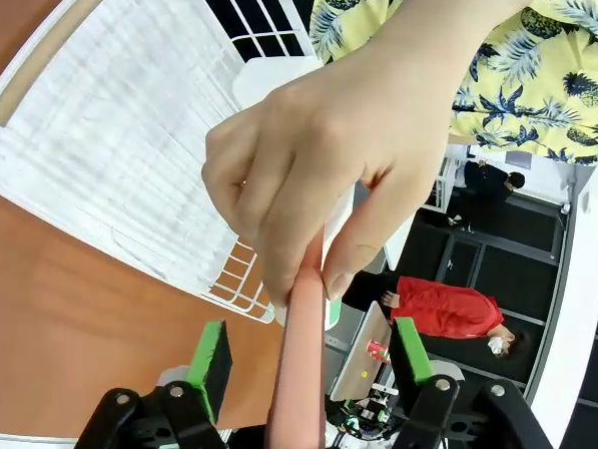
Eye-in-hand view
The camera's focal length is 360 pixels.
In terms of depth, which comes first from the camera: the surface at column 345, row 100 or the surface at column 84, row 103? the surface at column 345, row 100
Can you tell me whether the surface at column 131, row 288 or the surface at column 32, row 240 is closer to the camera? the surface at column 32, row 240
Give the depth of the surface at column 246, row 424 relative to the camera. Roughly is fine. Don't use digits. eighty-two centimetres
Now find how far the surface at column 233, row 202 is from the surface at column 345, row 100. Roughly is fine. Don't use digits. eight centimetres
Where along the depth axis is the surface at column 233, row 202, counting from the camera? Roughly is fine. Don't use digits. nineteen centimetres
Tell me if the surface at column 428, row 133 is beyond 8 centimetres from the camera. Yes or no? yes
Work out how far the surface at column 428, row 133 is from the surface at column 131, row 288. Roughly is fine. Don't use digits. forty centimetres
